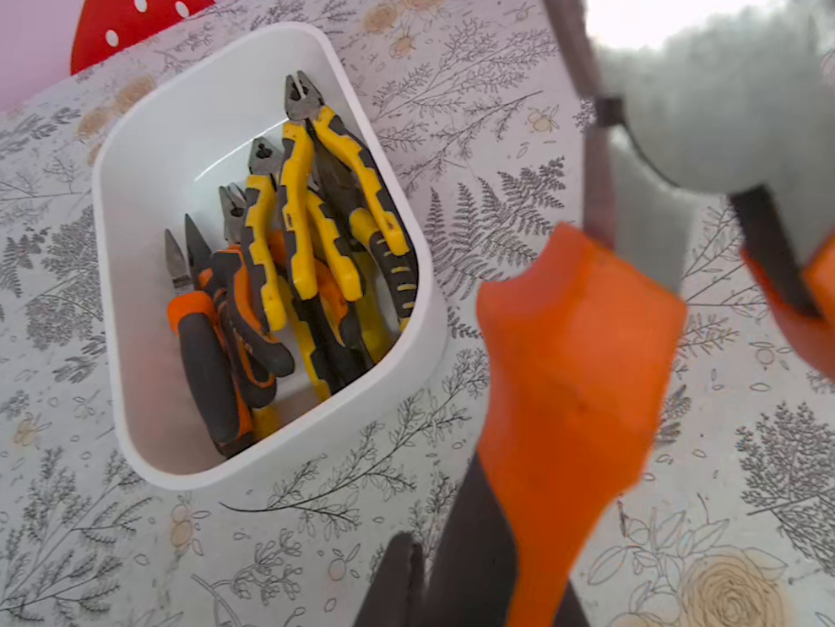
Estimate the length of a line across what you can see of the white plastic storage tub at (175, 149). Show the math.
True span ~ 16.5 cm
Opposite edges: (104, 310), (406, 199)
Span in the image = sqrt((406 - 104)**2 + (310 - 199)**2) = 322 px
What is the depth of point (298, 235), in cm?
28.1
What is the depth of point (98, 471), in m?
0.327
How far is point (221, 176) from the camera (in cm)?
38.7
